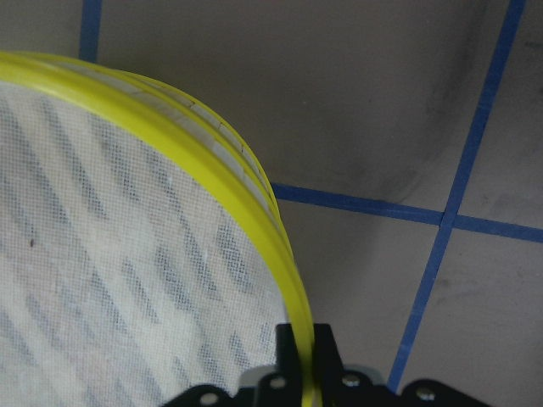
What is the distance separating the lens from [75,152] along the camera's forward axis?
16.7 centimetres

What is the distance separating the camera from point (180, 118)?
0.133m

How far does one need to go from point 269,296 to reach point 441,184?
152 mm

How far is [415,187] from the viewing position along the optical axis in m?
0.261

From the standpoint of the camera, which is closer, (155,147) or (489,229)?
(155,147)

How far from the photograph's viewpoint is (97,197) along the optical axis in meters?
0.175

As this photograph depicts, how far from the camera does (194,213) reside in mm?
173

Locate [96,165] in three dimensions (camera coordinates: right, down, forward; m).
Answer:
(-0.078, -0.015, 0.169)

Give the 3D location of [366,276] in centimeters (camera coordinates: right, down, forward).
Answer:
(6.4, 5.4, 27.6)

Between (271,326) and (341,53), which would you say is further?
(341,53)

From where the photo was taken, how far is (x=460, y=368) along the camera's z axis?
0.306 metres

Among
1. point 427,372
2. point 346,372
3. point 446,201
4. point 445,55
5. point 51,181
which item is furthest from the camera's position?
point 427,372

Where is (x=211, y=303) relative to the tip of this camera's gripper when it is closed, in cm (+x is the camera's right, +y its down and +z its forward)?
(-4.2, -1.1, 2.8)

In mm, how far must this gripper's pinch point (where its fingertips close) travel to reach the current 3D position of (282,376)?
47

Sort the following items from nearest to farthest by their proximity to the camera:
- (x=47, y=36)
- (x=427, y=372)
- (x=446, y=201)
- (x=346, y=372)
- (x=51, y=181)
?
(x=346, y=372)
(x=51, y=181)
(x=47, y=36)
(x=446, y=201)
(x=427, y=372)

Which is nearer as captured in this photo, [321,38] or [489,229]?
[321,38]

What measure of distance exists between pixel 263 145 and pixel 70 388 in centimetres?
17.1

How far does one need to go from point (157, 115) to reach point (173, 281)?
9.4cm

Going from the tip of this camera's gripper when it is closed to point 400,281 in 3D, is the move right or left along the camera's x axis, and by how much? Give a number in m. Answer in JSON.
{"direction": "right", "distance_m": 0.078}

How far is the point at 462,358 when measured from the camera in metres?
0.303

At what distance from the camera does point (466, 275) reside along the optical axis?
0.283 m

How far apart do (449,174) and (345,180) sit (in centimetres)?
7.0

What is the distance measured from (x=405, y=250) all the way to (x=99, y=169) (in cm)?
20.2

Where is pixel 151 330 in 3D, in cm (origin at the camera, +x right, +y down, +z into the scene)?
(-6.3, 6.5, 19.7)

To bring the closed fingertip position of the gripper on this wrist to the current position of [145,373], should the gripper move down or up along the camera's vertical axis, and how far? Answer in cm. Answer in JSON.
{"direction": "down", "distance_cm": 2.9}

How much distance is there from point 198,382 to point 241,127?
0.474 feet

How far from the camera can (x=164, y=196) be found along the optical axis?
0.173 metres
